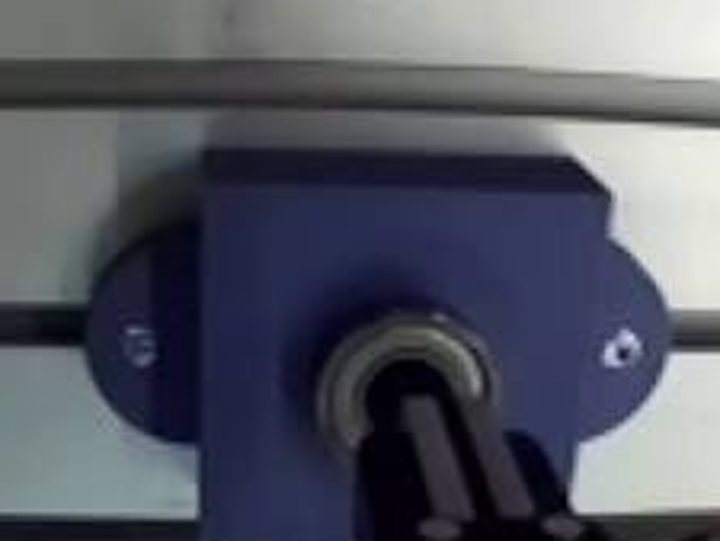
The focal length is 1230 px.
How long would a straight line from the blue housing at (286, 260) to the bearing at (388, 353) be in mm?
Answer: 25
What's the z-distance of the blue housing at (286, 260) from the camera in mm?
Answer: 219
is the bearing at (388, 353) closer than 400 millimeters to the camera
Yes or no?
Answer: Yes
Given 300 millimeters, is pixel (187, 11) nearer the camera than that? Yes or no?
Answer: Yes
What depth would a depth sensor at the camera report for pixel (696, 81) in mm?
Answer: 249
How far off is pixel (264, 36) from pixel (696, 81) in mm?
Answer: 91
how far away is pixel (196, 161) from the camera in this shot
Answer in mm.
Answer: 237
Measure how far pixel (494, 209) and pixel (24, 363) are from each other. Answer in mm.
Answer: 101
